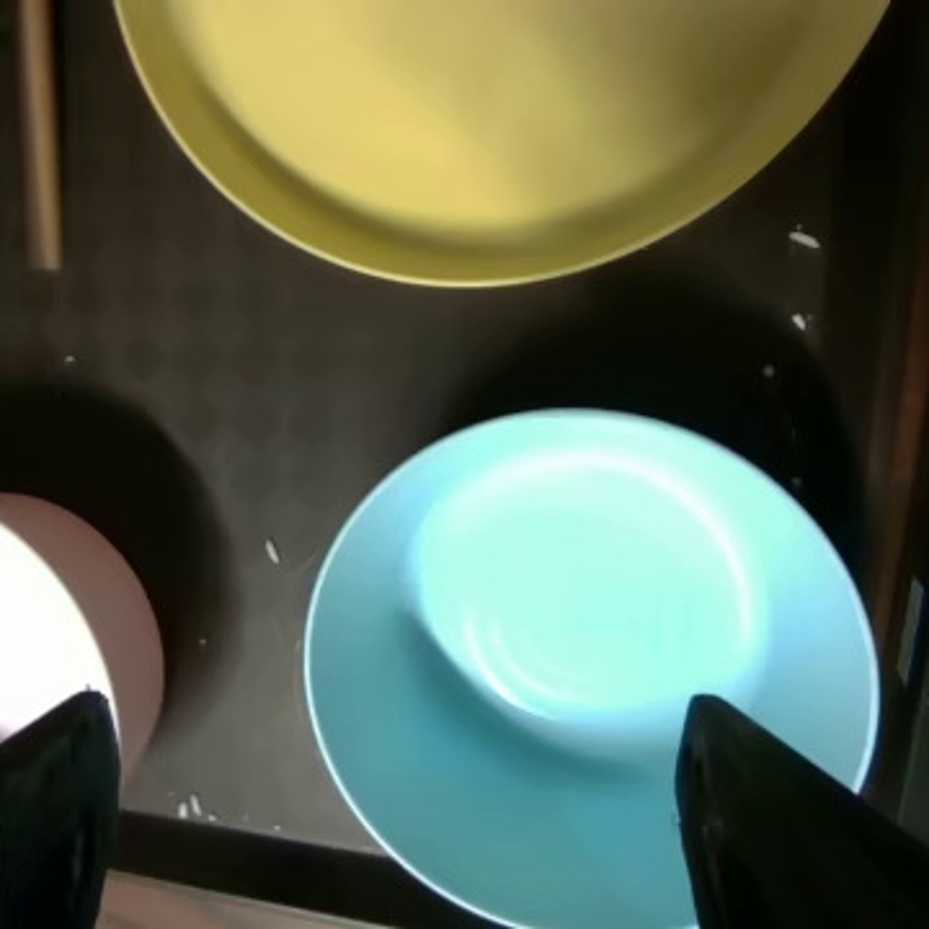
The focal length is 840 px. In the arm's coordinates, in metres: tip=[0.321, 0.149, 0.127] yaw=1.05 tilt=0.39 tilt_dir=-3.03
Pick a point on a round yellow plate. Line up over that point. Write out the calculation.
Round yellow plate: pixel (473, 143)
Going straight down, the gripper lands at: (507, 536)
Error right in the picture ≈ -0.010 m
Error up in the picture ≈ 0.100 m
Picture right, in the arm's axes = (cos(yaw), sin(yaw)) = (cos(1.05), sin(1.05)) = (0.498, 0.867)
Picture up, in the arm's axes = (-sin(yaw), cos(yaw)) = (-0.867, 0.498)
Move = error right × picture right + error up × picture up = -0.010 × (0.498, 0.867) + 0.100 × (-0.867, 0.498) = (-0.092, 0.041) m
Target = tip + move = (0.321, 0.149) + (-0.092, 0.041) = (0.229, 0.190) m
Length of the move = √((-0.092)² + 0.041²) = 0.101 m
Lined up to begin with (within 0.02 m)? 0.101 ≥ 0.02, so no
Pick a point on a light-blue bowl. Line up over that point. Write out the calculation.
Light-blue bowl: pixel (581, 576)
Going straight down, the gripper lands at: (507, 536)
Error right in the picture ≈ 0.019 m
Error up in the picture ≈ -0.010 m
Picture right, in the arm's axes = (cos(yaw), sin(yaw)) = (cos(1.05), sin(1.05)) = (0.498, 0.867)
Picture up, in the arm's axes = (-sin(yaw), cos(yaw)) = (-0.867, 0.498)
Move = error right × picture right + error up × picture up = 0.019 × (0.498, 0.867) + (-0.010) × (-0.867, 0.498) = (0.018, 0.011) m
Target = tip + move = (0.321, 0.149) + (0.018, 0.011) = (0.339, 0.160) m
Length of the move = √(0.018² + 0.011²) = 0.021 m
Lined up to begin with (within 0.02 m)? 0.021 ≥ 0.02, so no
